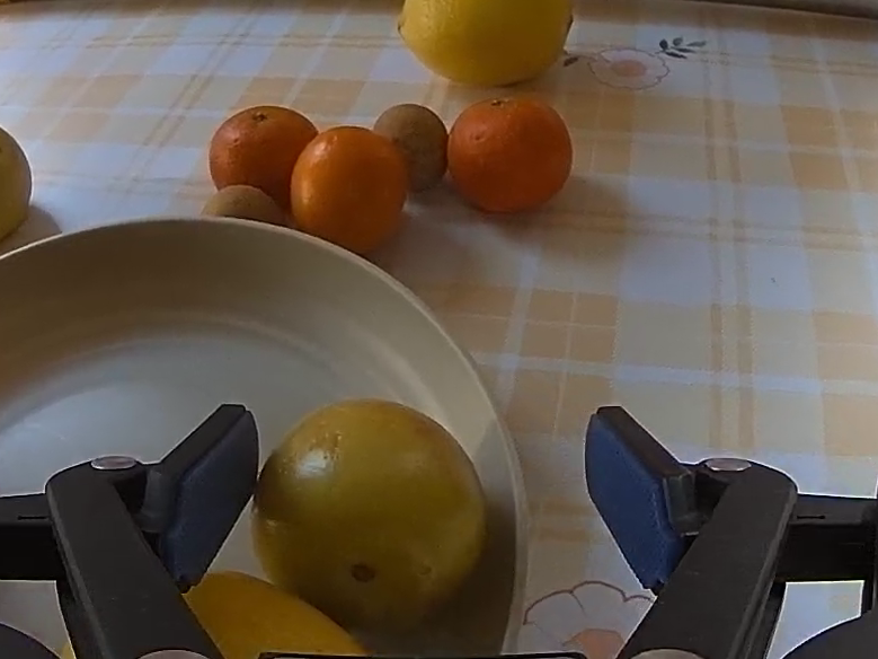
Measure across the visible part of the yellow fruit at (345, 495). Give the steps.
True span ~ 3.8 cm
Opposite edges: (275, 451), (469, 574)
Span in the image = sqrt((469 - 275)**2 + (574 - 451)**2) = 230 px
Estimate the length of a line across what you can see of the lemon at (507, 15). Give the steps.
True span ~ 6.1 cm
Opposite edges: (403, 8), (570, 20)
Span in the image = sqrt((570 - 403)**2 + (20 - 8)**2) = 167 px
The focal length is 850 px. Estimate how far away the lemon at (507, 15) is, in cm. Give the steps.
Depth = focal length * true span / span in the image = 850 * 6.1 / 167 = 31.0 cm
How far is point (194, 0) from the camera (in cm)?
40.7
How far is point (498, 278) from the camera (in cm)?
24.3
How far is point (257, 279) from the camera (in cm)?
22.7
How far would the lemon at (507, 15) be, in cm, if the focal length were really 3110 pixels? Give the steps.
Depth = focal length * true span / span in the image = 3110 * 6.1 / 167 = 113.6 cm
